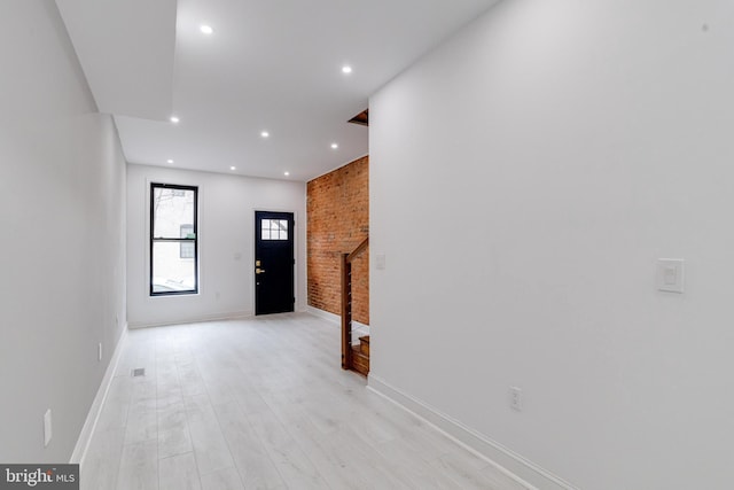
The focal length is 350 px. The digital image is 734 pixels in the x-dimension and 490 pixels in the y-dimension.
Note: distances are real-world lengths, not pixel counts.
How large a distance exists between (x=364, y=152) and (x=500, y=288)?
3.85m

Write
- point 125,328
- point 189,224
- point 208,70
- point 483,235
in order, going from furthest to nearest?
point 189,224 → point 125,328 → point 208,70 → point 483,235

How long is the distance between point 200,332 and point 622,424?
575cm

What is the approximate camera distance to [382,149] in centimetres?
332

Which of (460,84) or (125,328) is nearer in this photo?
(460,84)

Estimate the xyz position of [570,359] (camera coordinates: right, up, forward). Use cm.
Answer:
(105, -59, 182)

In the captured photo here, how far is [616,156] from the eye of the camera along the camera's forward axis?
64.9 inches

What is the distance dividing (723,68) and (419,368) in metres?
2.44

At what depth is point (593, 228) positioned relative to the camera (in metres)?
1.74

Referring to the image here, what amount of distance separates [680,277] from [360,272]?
4402 millimetres

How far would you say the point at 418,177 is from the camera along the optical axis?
2.88 metres

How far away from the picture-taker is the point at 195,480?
2.06 m

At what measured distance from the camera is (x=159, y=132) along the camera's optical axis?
454 cm

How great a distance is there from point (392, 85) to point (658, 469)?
122 inches

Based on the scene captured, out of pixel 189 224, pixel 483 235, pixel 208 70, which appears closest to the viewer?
pixel 483 235

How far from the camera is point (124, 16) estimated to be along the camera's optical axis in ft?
5.46

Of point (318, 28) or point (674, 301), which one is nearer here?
point (674, 301)

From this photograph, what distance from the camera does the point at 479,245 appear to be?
2.33 meters

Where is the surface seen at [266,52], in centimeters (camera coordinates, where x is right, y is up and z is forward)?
(-78, 151, 275)

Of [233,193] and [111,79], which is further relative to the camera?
[233,193]

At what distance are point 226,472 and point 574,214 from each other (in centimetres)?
248

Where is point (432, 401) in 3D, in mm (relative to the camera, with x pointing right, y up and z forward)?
(506, -1197, 2697)

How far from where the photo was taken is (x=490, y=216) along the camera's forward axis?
2266mm
